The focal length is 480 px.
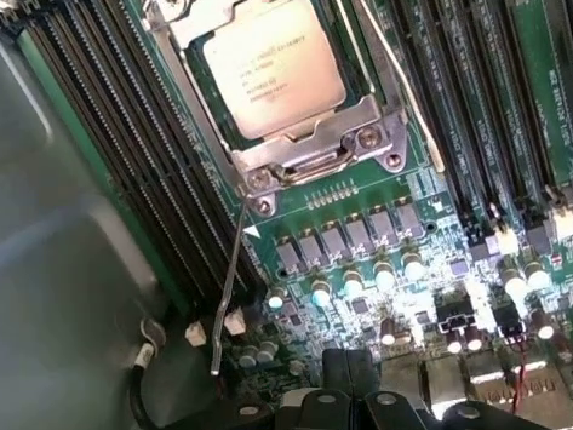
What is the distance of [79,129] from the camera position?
0.656ft

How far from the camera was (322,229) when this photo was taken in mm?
198

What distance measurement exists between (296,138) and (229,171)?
3.3 centimetres

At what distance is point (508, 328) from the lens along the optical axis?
0.190 m

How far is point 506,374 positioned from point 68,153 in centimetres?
20.8

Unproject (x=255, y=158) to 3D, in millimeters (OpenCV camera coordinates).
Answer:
(-12, -22, 184)

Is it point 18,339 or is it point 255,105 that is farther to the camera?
point 255,105

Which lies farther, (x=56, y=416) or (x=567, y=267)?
(x=567, y=267)

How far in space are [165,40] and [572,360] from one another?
0.687ft

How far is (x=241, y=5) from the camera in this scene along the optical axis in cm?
16.6

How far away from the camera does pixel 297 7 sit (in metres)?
0.162

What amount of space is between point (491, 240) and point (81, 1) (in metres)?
0.174

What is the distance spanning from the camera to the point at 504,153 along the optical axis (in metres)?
0.173

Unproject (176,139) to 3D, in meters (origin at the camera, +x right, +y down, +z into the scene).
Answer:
(-0.044, -0.030, 0.193)

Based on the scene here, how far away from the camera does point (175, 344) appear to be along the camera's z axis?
0.225 meters

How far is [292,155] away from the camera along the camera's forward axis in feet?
0.595

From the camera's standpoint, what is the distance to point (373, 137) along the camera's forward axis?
0.576 feet

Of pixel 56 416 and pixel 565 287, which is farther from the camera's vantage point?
pixel 565 287

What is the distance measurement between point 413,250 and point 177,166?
104mm

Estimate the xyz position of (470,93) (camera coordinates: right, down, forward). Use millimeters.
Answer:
(65, -43, 167)

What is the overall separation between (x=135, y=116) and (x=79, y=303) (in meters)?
0.075
